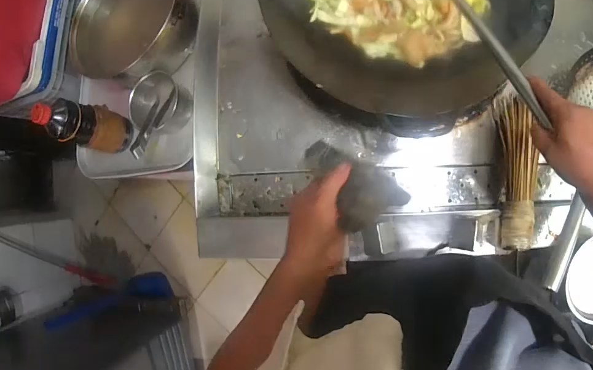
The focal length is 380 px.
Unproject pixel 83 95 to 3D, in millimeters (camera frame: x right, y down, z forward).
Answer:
(-541, -218, 812)

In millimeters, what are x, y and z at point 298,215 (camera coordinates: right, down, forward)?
(2, 35, 433)

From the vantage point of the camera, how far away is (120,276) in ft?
4.899

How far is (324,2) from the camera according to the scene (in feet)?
1.826

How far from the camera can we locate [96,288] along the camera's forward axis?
4.877 ft

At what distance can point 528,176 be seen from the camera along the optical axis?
0.533 m

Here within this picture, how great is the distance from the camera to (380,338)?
0.826ft

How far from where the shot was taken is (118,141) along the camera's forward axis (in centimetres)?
73.4

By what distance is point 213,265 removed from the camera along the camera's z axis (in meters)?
1.487

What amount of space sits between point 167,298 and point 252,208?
0.964m

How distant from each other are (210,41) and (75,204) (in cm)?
126.4

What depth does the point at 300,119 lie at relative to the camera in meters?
0.677

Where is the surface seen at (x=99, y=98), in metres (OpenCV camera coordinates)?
(-0.487, -0.206, 0.811)

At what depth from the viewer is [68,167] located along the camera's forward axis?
1.510 m
